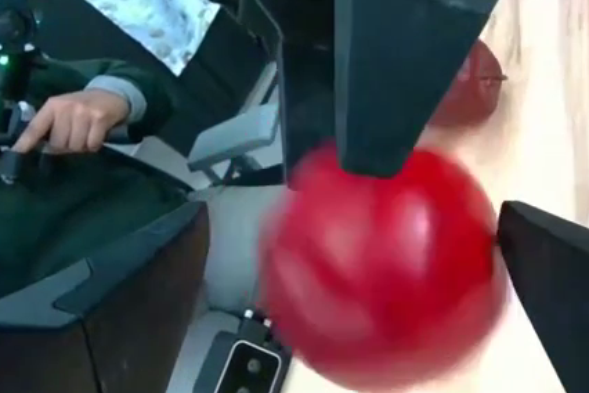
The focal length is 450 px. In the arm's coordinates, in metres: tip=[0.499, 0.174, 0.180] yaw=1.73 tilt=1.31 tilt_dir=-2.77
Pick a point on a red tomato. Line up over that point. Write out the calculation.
Red tomato: pixel (385, 278)
Going straight down, the gripper lands at: (367, 226)
Offset right in the image ≈ 0.000 m
Offset up in the image ≈ -0.012 m
Image right, in the arm's axes = (cos(yaw), sin(yaw)) = (cos(1.73), sin(1.73)) = (-0.159, 0.987)
Image up, in the arm's axes = (-sin(yaw), cos(yaw)) = (-0.987, -0.159)
Move = offset right × image right + offset up × image up = 0.000 × (-0.159, 0.987) + (-0.012) × (-0.987, -0.159) = (0.012, 0.002) m
Target = tip + move = (0.499, 0.174) + (0.012, 0.002) = (0.511, 0.176) m
Length of the move = √(0.012² + 0.002²) = 0.012 m
Lined up before moving (within 0.02 m)? 0.012 < 0.02, so yes
